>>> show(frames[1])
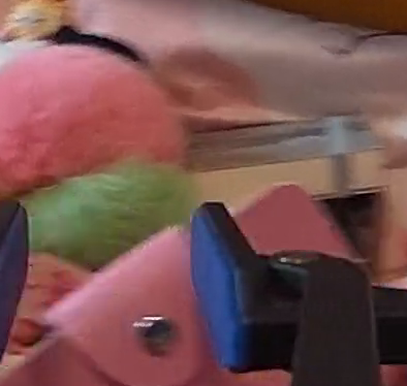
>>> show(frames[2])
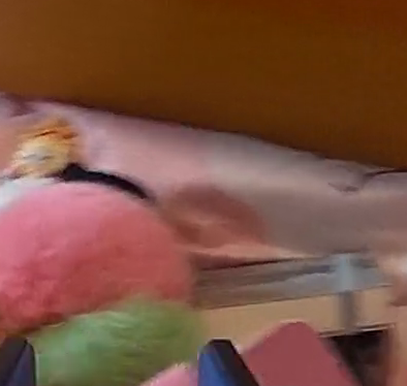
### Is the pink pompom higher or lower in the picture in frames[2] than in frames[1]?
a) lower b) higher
a

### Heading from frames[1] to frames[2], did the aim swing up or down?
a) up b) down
a

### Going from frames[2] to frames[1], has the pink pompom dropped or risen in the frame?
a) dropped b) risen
b

